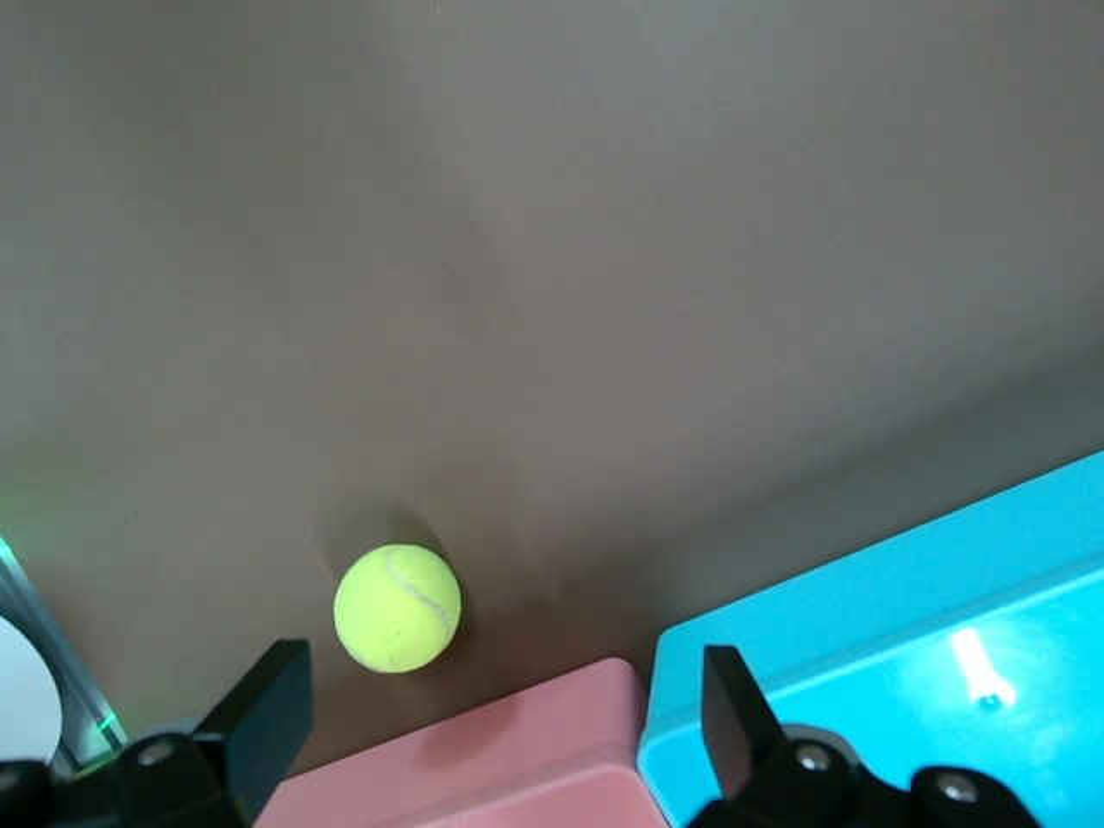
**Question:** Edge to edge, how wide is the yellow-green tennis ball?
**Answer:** 6.8 centimeters

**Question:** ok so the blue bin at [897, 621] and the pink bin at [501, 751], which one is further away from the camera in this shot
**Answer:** The pink bin

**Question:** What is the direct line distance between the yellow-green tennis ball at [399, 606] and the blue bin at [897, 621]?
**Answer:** 23.1 centimeters

